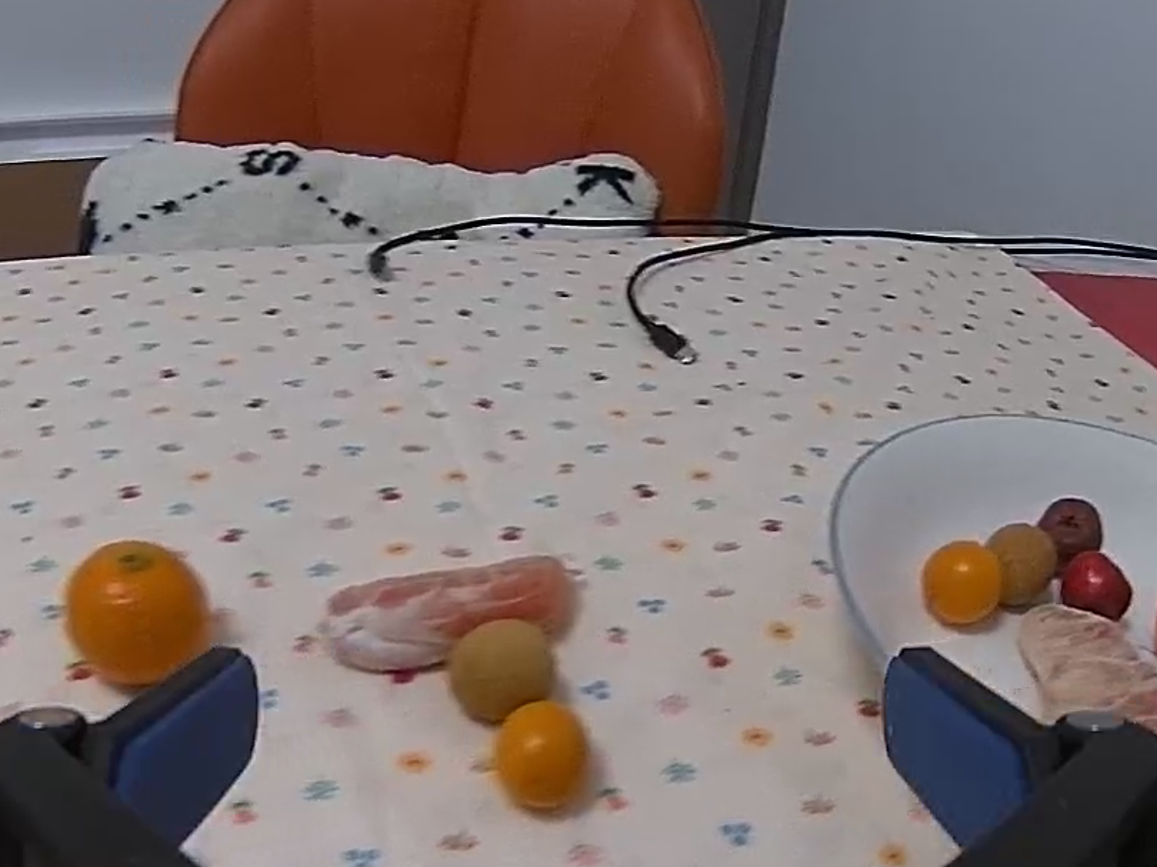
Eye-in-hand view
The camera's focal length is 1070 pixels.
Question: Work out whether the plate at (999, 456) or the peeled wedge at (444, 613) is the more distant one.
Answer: The plate

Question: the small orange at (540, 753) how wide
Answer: 2.3 centimeters

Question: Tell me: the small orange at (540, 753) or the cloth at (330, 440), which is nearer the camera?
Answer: The small orange

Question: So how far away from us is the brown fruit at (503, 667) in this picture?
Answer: 25.5 centimeters

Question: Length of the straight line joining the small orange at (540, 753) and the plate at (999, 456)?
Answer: 20.5 centimeters

